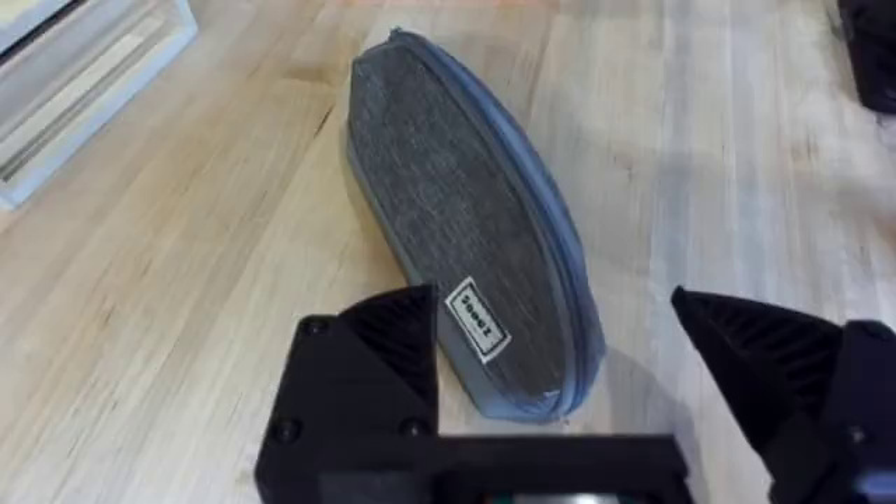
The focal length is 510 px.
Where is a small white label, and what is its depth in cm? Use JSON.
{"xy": [490, 338], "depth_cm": 23.7}
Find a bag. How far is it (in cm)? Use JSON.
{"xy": [458, 188], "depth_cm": 23.7}
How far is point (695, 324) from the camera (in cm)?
18.3
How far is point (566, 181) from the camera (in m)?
0.33
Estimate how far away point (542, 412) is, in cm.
23.0
